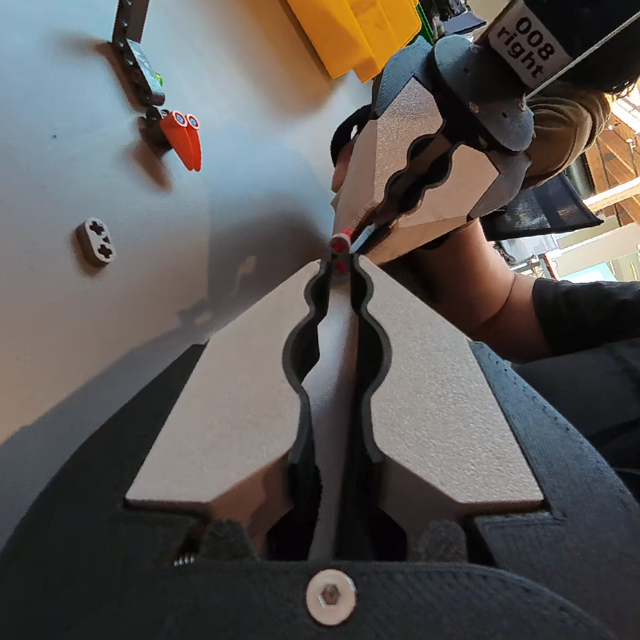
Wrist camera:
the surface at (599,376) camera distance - 330 millimetres
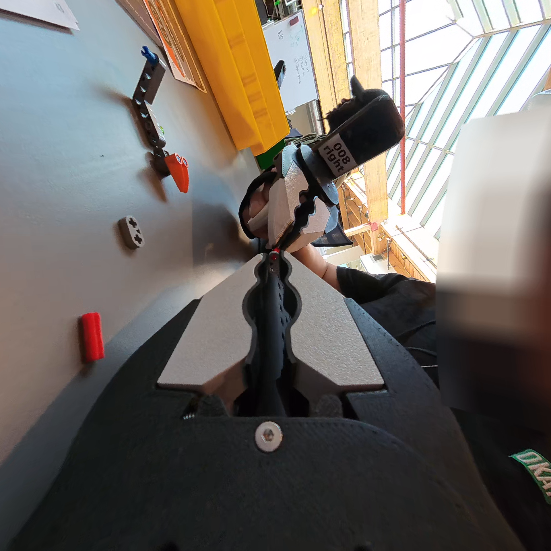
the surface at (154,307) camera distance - 114 millimetres
